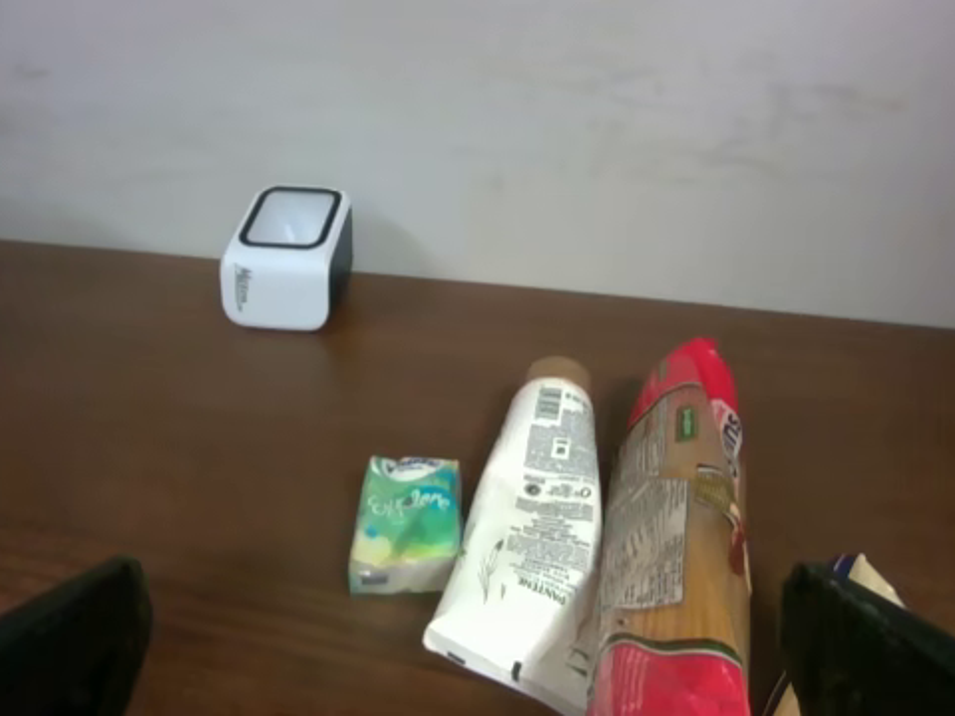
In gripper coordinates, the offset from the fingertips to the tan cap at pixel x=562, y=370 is 2.3 inches to the right, 3.9 inches down and 11.1 inches forward.
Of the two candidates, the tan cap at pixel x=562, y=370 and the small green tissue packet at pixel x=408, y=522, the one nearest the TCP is the small green tissue packet.
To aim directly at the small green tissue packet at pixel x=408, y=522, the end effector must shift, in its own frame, down.
